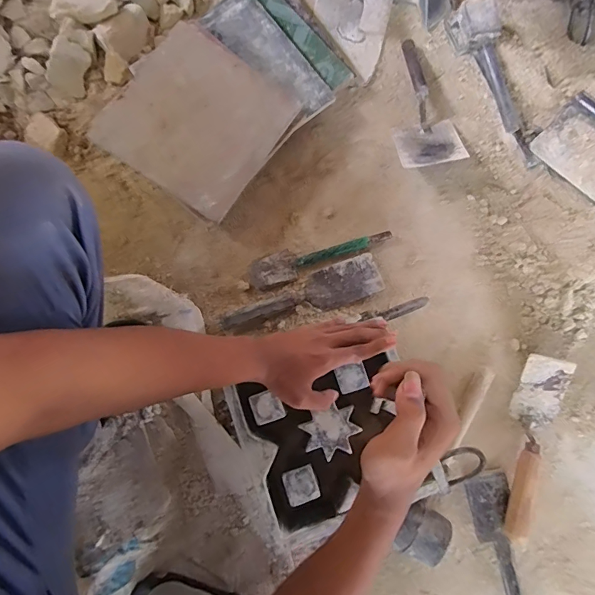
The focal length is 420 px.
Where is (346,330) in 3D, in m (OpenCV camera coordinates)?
(0.062, 0.042, 0.523)

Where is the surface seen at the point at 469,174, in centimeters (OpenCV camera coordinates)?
(30.7, -21.9, 73.5)

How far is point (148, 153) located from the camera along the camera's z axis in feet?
2.153

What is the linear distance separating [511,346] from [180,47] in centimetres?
73.2

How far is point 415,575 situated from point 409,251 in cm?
49.9

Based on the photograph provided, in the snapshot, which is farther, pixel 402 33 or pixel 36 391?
pixel 402 33

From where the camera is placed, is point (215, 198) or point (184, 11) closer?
point (215, 198)

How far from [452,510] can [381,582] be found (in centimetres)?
15.0

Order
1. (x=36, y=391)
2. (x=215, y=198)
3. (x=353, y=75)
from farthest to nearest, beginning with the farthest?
1. (x=353, y=75)
2. (x=215, y=198)
3. (x=36, y=391)

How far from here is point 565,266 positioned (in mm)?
655

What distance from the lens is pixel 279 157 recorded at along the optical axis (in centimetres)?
74.7

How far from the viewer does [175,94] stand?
26.54 inches

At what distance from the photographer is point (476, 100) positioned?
760 mm

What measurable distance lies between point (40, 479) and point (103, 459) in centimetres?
27.2

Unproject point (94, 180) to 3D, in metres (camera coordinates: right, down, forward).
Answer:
(-0.358, -0.207, 0.739)

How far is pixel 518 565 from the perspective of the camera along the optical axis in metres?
0.612

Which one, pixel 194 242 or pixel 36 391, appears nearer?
pixel 36 391

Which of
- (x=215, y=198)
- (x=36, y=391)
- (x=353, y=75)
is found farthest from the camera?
(x=353, y=75)

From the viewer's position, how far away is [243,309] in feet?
2.199

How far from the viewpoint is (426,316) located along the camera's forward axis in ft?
2.256

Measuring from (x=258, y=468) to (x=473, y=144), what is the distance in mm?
649

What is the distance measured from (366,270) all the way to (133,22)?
0.603 meters

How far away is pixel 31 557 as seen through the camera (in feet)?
1.287
